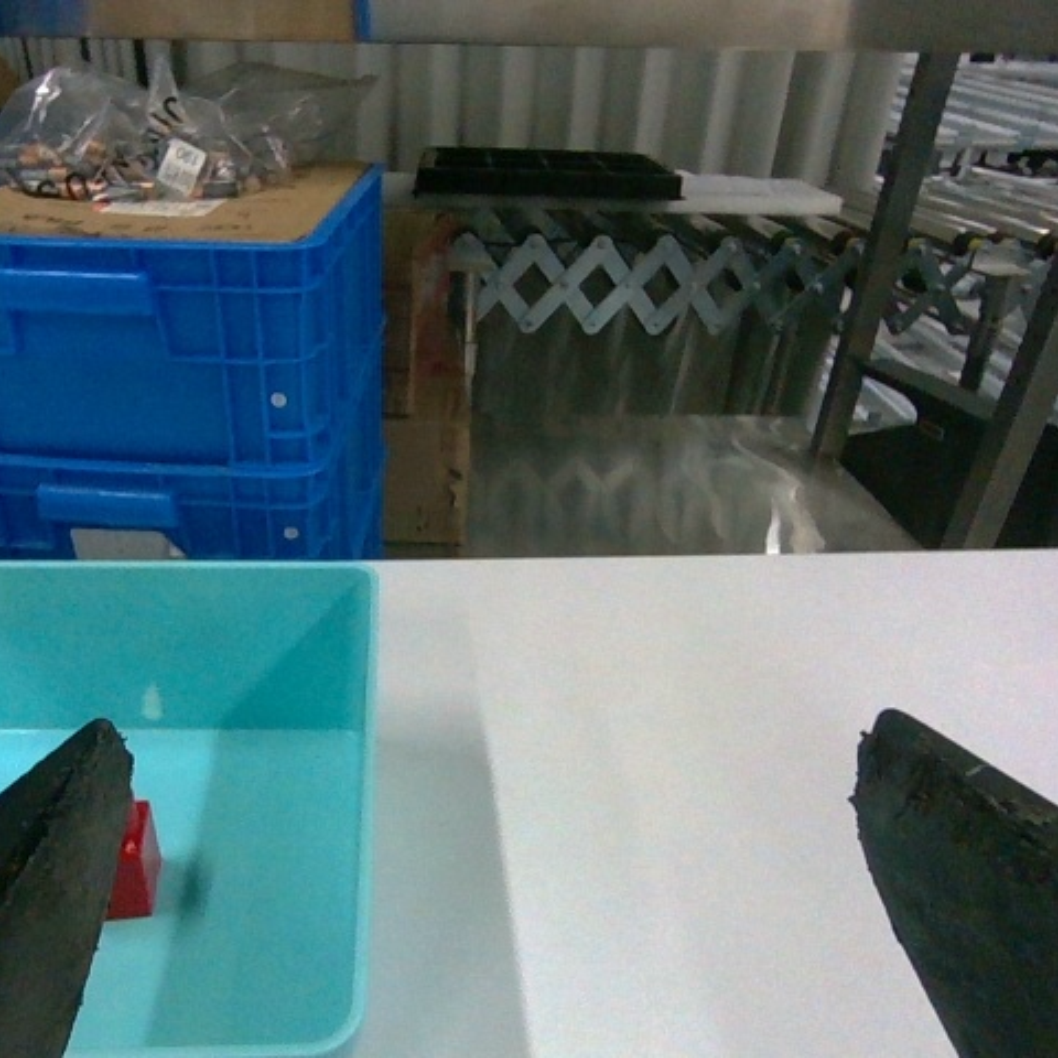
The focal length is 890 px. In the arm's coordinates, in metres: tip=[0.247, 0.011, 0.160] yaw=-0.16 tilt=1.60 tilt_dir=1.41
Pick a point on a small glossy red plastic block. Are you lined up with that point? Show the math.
Small glossy red plastic block: at (137, 871)
Where the gripper would land if it went straight down: below the picture
Error right in the picture: about -0.118 m
Error up in the picture: about 0.172 m
Picture right, in the arm's axes = (cos(yaw), sin(yaw)) = (cos(-0.16), sin(-0.16)) = (0.987, -0.159)
Picture up, in the arm's axes = (-sin(yaw), cos(yaw)) = (0.159, 0.987)
Move = error right * picture right + error up * picture up = -0.118 * (0.987, -0.159) + 0.172 * (0.159, 0.987) = (-0.089, 0.189) m
Goal = tip + move = (0.247, 0.011) + (-0.089, 0.189) = (0.158, 0.200) m
Distance to move = sqrt((-0.089)^2 + 0.189^2) = 0.209 m
Lined up (within 0.02 m)? 0.209 >= 0.02, so no
